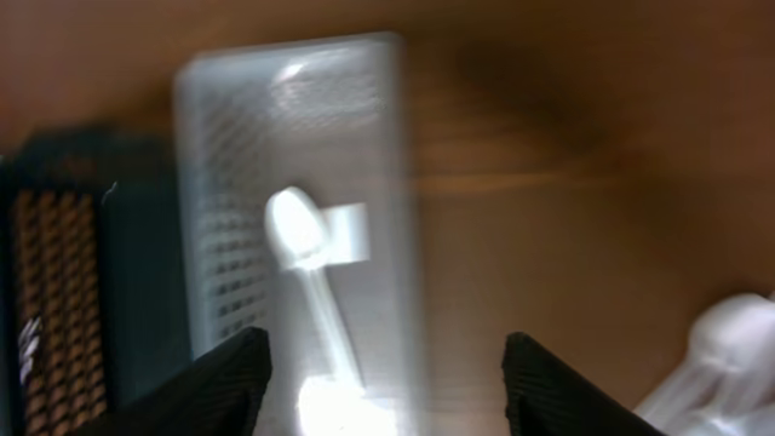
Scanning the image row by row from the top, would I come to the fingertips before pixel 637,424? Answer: yes
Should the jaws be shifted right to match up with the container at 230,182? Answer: no
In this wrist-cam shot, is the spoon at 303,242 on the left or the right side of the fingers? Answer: left
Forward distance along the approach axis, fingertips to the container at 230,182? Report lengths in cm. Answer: 18.6
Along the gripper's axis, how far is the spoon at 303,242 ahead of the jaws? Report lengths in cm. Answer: 19.1
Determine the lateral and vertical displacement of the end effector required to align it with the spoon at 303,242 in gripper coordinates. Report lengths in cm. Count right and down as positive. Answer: [-6.2, 7.1]
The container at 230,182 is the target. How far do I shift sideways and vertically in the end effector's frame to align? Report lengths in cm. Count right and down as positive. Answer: [-10.8, 2.1]
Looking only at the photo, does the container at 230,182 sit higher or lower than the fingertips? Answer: higher
